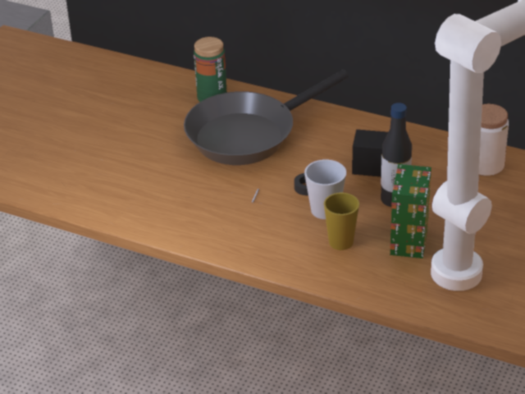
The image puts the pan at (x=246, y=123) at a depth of 10 ft.
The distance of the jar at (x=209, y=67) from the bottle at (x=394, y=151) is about 2 ft.
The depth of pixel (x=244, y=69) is 12 ft.
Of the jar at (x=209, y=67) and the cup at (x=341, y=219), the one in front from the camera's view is the cup.
